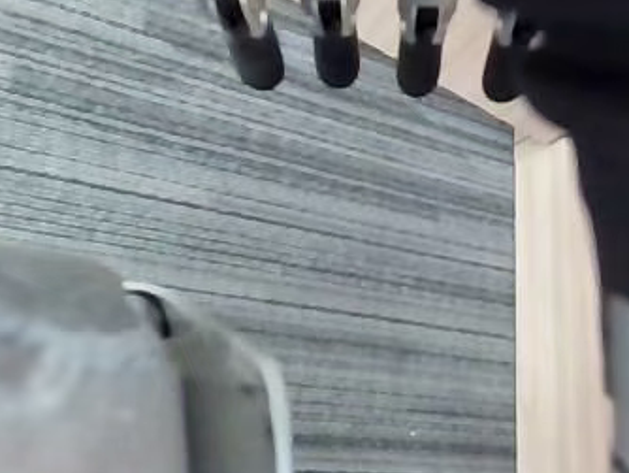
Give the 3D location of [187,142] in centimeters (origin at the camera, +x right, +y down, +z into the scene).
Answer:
(-9.5, -7.3, 44.4)

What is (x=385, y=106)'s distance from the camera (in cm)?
51.1

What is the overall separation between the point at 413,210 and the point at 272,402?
415 mm

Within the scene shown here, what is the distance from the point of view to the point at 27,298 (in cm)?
9.0

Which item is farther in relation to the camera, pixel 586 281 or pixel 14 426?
pixel 586 281

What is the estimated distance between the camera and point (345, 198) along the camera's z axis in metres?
0.478

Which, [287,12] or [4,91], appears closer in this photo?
[4,91]

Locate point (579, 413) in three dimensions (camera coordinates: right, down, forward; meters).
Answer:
(0.216, 0.143, 0.454)

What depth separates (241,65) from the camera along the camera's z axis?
14.7cm

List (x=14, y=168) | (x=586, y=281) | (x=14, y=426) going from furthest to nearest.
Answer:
(x=586, y=281) > (x=14, y=168) > (x=14, y=426)

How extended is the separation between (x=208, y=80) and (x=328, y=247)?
0.541 feet

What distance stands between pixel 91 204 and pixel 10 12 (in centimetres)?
14.9

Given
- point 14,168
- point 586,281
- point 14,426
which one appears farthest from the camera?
point 586,281

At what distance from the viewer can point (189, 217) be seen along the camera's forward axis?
0.433 m

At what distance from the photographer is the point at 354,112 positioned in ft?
1.635

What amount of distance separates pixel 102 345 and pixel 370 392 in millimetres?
388

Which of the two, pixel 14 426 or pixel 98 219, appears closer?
pixel 14 426

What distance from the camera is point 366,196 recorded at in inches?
19.09

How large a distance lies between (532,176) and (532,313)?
130mm

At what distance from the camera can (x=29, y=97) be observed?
412 millimetres

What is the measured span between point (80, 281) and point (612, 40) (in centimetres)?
8.6

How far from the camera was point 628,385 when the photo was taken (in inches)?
2.41

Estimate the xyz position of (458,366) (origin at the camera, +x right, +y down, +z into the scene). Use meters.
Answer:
(0.124, 0.110, 0.483)
